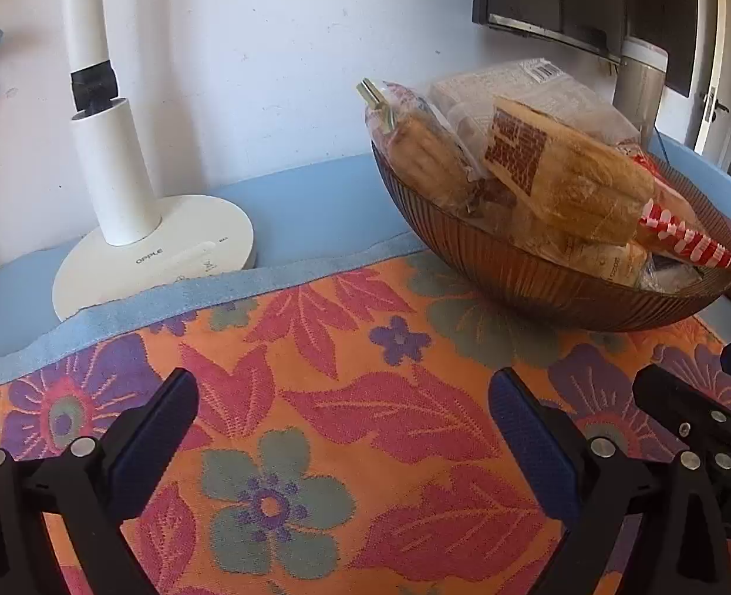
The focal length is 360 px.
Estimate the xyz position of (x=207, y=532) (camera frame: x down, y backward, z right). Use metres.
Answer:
(0.093, -0.109, -0.059)

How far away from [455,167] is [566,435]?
0.134m

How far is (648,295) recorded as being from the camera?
4.28 inches

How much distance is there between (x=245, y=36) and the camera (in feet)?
0.781

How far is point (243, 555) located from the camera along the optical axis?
0.345 feet

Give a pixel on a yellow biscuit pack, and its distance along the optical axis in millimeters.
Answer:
(565, 171), 108 millimeters

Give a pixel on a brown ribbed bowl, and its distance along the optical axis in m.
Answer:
(518, 271), 0.136 m

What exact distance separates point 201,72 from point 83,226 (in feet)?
0.597

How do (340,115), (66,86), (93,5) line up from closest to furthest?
(93,5)
(66,86)
(340,115)

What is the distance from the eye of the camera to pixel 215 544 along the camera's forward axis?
0.107 meters

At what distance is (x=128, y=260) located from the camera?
212mm

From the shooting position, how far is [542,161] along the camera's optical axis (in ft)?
0.384

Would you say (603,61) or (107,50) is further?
(603,61)

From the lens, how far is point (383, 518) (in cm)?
12.1

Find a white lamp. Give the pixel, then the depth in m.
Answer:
[154, 247], 0.221 m

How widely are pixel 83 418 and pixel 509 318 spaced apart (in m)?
0.234

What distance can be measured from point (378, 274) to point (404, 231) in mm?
72

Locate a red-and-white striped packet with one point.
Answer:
[689,237]

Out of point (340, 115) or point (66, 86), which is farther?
point (340, 115)

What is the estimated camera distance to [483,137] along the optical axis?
0.177 m

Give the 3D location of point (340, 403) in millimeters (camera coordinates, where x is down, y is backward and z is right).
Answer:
(48, -158, -11)
